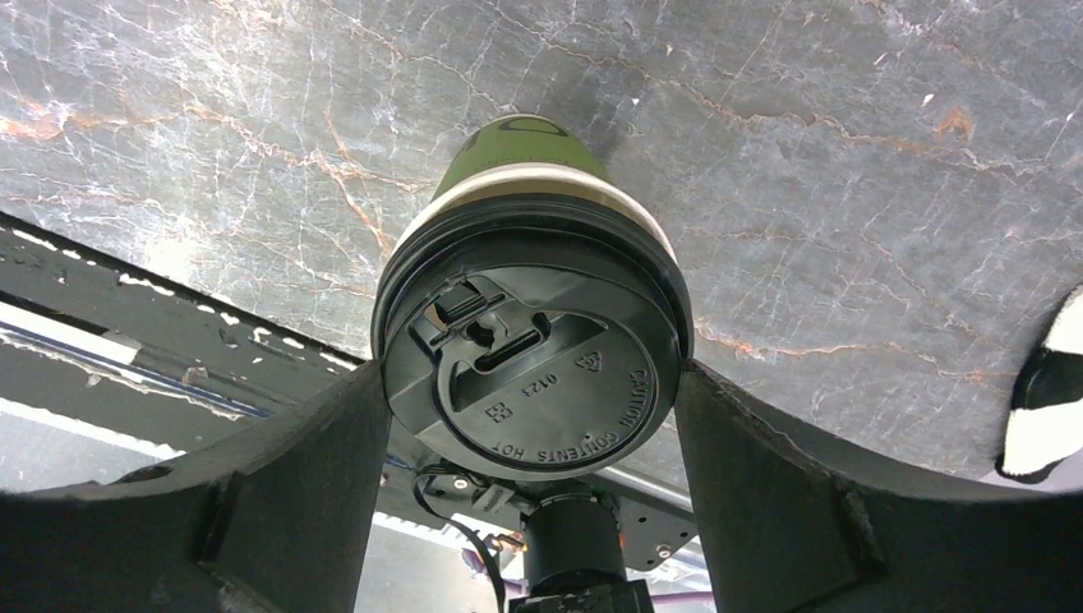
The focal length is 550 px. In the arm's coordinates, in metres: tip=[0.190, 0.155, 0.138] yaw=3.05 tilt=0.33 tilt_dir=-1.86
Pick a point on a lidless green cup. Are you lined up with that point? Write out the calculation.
Lidless green cup: at (506, 162)
Spot straight below the gripper: (532, 370)
Gap right in the picture ≈ -0.005 m
Gap up in the picture ≈ 0.045 m
Picture right, in the arm's axes = (cos(yaw), sin(yaw)) = (cos(3.05), sin(3.05)) = (-0.996, 0.091)
Picture up, in the arm's axes = (-sin(yaw), cos(yaw)) = (-0.091, -0.996)
Move = gap right × picture right + gap up × picture up = -0.005 × (-0.996, 0.091) + 0.045 × (-0.091, -0.996) = (0.001, -0.045) m
Target = tip + move = (0.190, 0.155) + (0.001, -0.045) = (0.191, 0.110) m
Distance to move = √(0.001² + (-0.045)²) = 0.045 m
Lined up (within 0.02 m)? 0.045 ≥ 0.02, so no
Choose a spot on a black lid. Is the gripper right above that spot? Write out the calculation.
Black lid: at (531, 335)
Spot straight below the gripper: (532, 370)
Gap right in the picture ≈ 0.000 m
Gap up in the picture ≈ 0.016 m
Picture right, in the arm's axes = (cos(yaw), sin(yaw)) = (cos(3.05), sin(3.05)) = (-0.996, 0.091)
Picture up, in the arm's axes = (-sin(yaw), cos(yaw)) = (-0.091, -0.996)
Move = gap right × picture right + gap up × picture up = 0.000 × (-0.996, 0.091) + 0.016 × (-0.091, -0.996) = (-0.001, -0.016) m
Target = tip + move = (0.190, 0.155) + (-0.001, -0.016) = (0.189, 0.139) m
Distance to move = √((-0.001)² + (-0.016)²) = 0.016 m
Lined up (within 0.02 m)? 0.016 < 0.02, so yes
